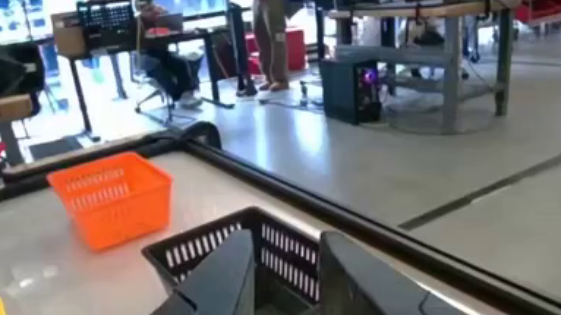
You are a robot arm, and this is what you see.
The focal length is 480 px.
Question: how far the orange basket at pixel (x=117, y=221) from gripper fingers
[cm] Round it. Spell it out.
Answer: Forty-three centimetres.

